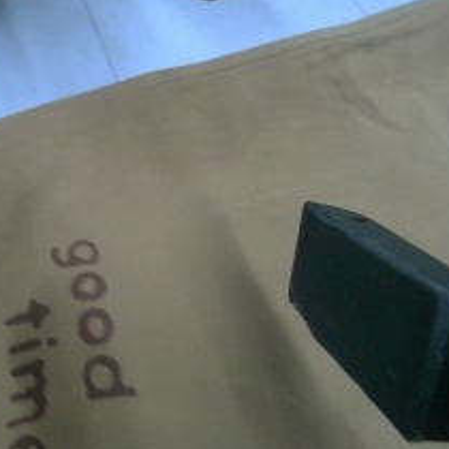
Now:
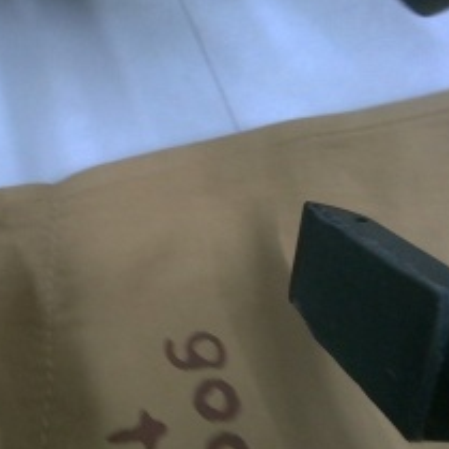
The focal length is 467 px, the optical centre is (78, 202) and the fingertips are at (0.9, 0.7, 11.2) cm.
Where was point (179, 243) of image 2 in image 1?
[64, 173]
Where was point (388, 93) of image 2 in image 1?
[231, 46]
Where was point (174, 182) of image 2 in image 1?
[61, 127]
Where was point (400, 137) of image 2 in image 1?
[238, 81]
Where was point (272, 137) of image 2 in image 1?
[141, 84]
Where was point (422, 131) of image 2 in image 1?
[250, 74]
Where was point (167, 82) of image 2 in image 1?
[61, 50]
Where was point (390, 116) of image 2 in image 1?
[224, 64]
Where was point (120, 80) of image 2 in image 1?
[22, 53]
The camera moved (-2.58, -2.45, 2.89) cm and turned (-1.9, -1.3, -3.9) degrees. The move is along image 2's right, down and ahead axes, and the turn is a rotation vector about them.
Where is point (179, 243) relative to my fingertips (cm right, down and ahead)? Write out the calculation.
Match in image 1: (64, 173)
Lens distortion: small
With the camera's turn undone = (64, 173) rotated by (1.9, 1.3, 3.9) degrees = (77, 157)
Disparity in x = 77 − 179 = -102 px
Pixels from centre = 77 − 78 = -1 px
Depth = (focal length × move right − pixels from centre × move ahead) ÷ disparity = (467 × (-2.58) − (-1) × 2.89) ÷ (-102) = (-1204.86 − (-2.89)) ÷ (-102) = -1201.97 ÷ (-102) = 11.8 cm
Right of the camera = (x − centre x) × depth ÷ focal length = (179 − 78) × 11.8 ÷ 467 = 2.6 cm
Down from the camera = (y − centre y) × depth ÷ focal length = (243 − 202) × 11.8 ÷ 467 = 1.0 cm
From the fingertips = (right, down, depth) − fingertips = (2.6, 1.0, 11.8) − (0.9, 0.7, 11.2) = (1.7, 0.3, 0.6) cm
Between the fingers? yes
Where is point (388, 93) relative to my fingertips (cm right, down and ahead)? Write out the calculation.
Match in image 1: (231, 46)
Lens distortion: small
With the camera's turn undone = (231, 46) rotated by (1.9, 1.3, 3.9) degrees = (256, 39)
Disparity in x = 256 − 388 = -132 px
Pixels from centre = 256 − 78 = 178 px
Depth = (focal length × move right − pixels from centre × move ahead) ÷ disparity = (467 × (-2.58) − 178 × 2.89) ÷ (-132) = (-1204.86 − 514.42) ÷ (-132) = -1719.28 ÷ (-132) = 13.0 cm
Right of the camera = (x − centre x) × depth ÷ focal length = (388 − 78) × 13.0 ÷ 467 = 8.6 cm
Down from the camera = (y − centre y) × depth ÷ focal length = (93 − 202) × 13.0 ÷ 467 = -3.0 cm
From the fingertips = (right, down, depth) − fingertips = (8.6, -3.0, 13.0) − (0.9, 0.7, 11.2) = (7.7, -3.7, 1.8) cm
Between the fingers? no
